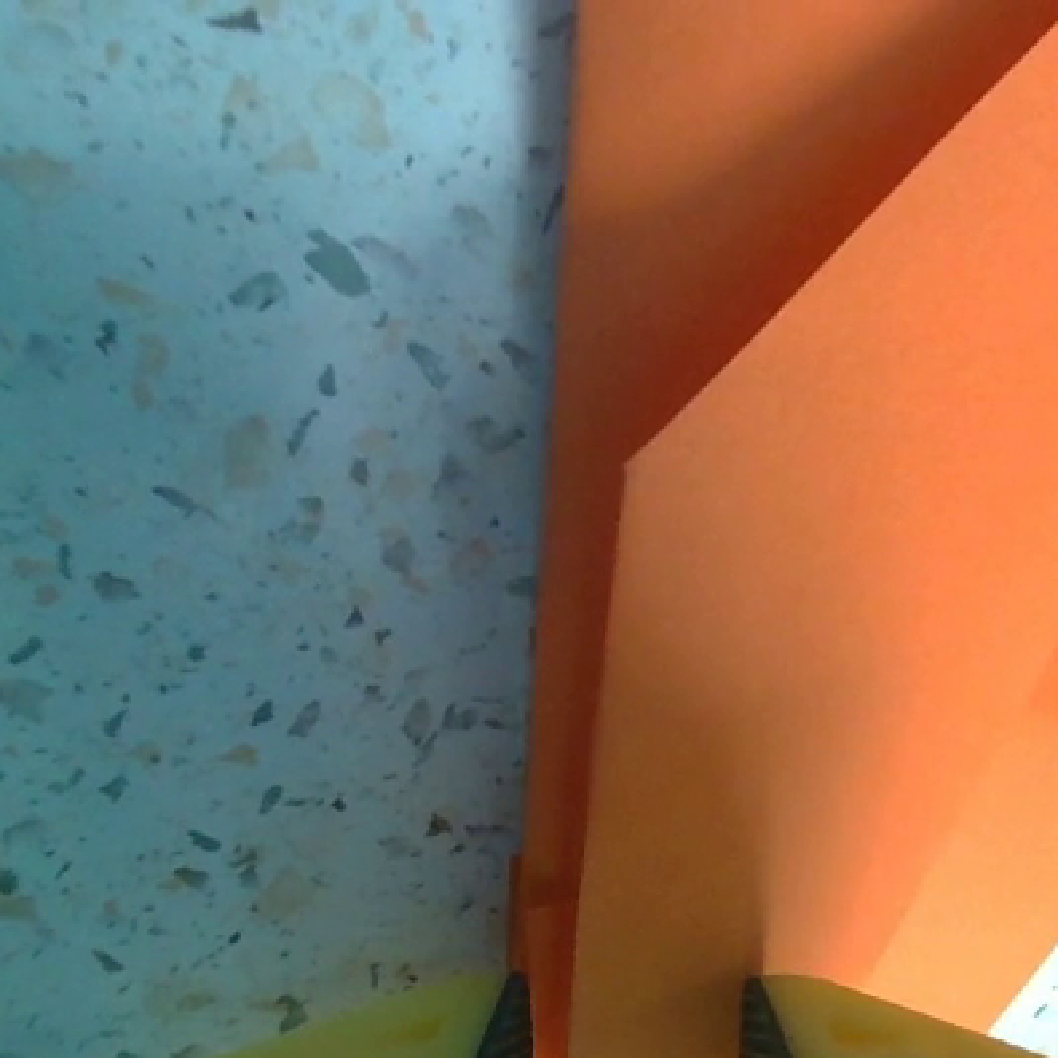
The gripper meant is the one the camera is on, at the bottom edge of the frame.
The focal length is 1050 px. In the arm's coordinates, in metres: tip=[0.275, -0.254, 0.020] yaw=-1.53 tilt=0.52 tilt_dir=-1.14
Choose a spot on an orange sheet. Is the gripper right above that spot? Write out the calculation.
Orange sheet: at (933, 279)
Going straight down, the gripper lands at: (635, 1024)
Error right in the picture ≈ 0.026 m
Error up in the picture ≈ 0.064 m
Picture right, in the arm's axes = (cos(yaw), sin(yaw)) = (cos(-1.53), sin(-1.53)) = (0.041, -0.999)
Picture up, in the arm's axes = (-sin(yaw), cos(yaw)) = (0.999, 0.041)
Move = error right × picture right + error up × picture up = 0.026 × (0.041, -0.999) + 0.064 × (0.999, 0.041) = (0.065, -0.023) m
New position = tip + move = (0.275, -0.254) + (0.065, -0.023) = (0.340, -0.277) m
Distance to move = √(0.065² + (-0.023)²) = 0.069 m
Lined up (within 0.02 m)? 0.069 ≥ 0.02, so no
